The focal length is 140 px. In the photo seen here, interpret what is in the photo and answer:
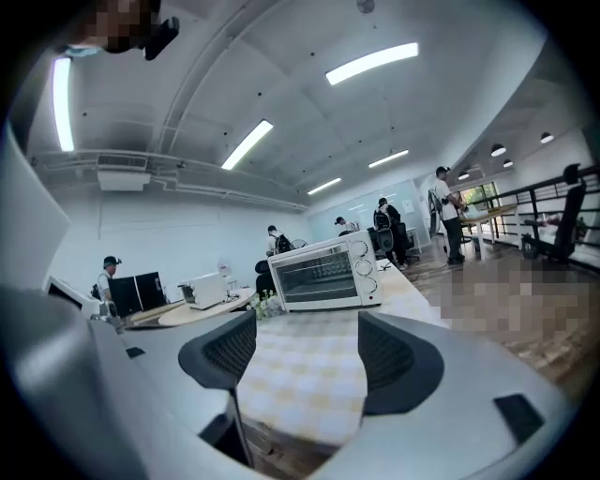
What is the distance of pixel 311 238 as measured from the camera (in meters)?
6.614

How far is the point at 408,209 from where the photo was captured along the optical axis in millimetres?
4477

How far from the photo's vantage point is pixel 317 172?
5.445m

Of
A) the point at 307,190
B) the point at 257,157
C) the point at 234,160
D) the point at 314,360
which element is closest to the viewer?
the point at 314,360

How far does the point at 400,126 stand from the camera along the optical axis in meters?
3.437

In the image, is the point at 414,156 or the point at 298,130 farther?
the point at 414,156

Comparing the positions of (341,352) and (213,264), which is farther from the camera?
(213,264)

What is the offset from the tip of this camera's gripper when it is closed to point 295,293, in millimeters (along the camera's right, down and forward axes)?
(-33, 178, 495)

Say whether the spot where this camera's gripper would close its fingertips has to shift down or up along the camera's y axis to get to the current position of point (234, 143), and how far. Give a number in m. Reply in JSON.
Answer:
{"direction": "up", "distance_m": 2.521}

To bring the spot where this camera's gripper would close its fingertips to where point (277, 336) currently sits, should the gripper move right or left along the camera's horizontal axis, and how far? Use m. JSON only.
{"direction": "left", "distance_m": 0.096}

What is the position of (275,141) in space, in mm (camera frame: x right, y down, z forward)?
(-819, -2767, 3409)

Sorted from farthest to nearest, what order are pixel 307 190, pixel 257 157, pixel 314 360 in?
pixel 307 190 → pixel 257 157 → pixel 314 360

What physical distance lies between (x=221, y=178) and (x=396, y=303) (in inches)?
178.26

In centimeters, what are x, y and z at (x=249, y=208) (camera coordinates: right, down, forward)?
(-182.1, -108.4, 447.3)

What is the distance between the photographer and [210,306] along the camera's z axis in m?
1.121

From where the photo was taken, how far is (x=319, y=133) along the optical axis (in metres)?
3.530

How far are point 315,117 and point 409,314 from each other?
4204 mm

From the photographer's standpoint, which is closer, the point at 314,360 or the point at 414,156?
the point at 314,360

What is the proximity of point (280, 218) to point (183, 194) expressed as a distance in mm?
3465

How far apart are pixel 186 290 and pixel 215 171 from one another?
344.6cm

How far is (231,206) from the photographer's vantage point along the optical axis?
3.911 meters

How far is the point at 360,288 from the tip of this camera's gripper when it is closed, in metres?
0.404

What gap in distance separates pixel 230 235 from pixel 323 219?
3.980 metres

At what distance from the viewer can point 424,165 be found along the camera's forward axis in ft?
12.892

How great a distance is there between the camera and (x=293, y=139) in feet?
11.590

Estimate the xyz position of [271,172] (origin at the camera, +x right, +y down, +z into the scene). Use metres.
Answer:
(-1.234, -2.558, 4.873)

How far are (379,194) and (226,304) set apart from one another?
5819 millimetres
